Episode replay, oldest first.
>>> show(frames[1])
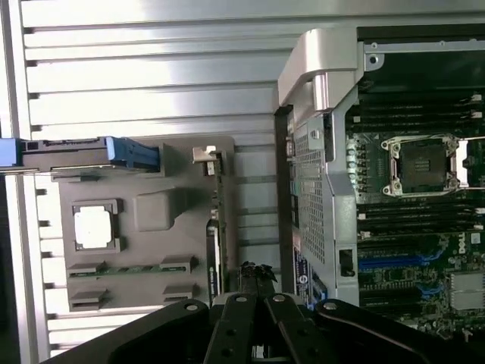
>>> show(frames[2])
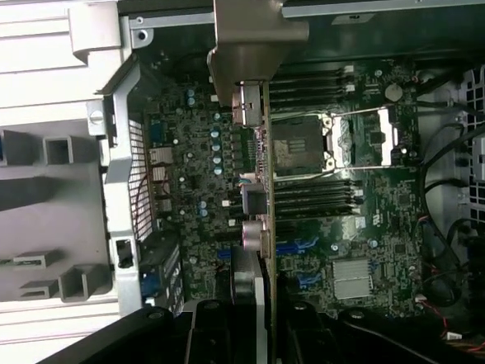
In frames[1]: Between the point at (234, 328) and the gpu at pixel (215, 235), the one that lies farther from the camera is the gpu at pixel (215, 235).
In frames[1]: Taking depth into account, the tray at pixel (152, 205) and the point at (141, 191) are 14.7 centimetres apart.
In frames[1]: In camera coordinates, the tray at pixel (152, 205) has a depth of 23.1 centimetres.
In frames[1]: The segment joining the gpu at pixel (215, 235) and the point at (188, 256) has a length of 9.3 centimetres.
